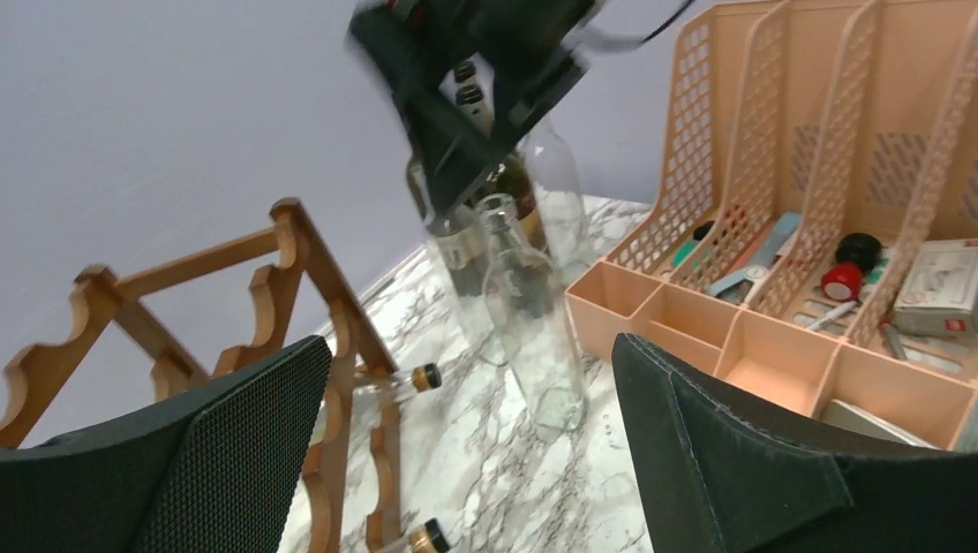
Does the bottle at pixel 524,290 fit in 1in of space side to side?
No
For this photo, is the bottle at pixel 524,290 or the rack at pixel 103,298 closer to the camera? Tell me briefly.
Looks like the bottle.
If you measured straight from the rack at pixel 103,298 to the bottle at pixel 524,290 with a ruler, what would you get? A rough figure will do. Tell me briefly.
16in
